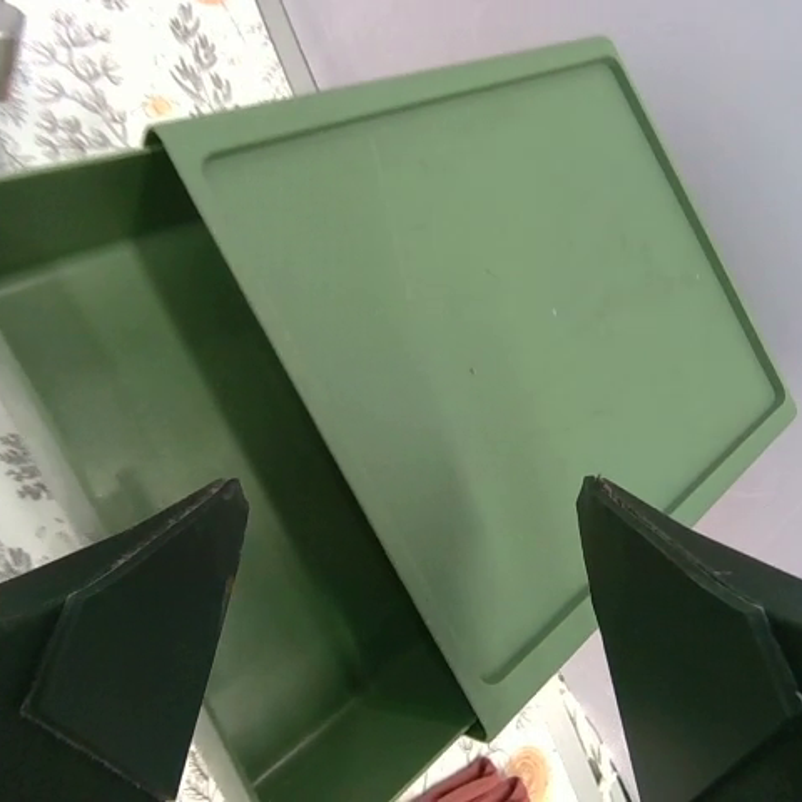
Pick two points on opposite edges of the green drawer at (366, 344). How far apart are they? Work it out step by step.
True span ≈ 18.2 cm
Opposite edges: (248, 110), (539, 686)
Span in the image = √((539 − 248)² + (686 − 110)²) = 645 px
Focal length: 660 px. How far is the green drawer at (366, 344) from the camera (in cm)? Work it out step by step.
Depth = focal length × true span / span in the image = 660 × 18.2 / 645 = 18.6 cm
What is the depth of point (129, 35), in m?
0.404
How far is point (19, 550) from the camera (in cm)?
31.7
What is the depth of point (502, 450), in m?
0.202
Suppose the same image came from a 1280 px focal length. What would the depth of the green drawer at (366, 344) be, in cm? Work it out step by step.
Depth = focal length × true span / span in the image = 1280 × 18.2 / 645 = 36.1 cm
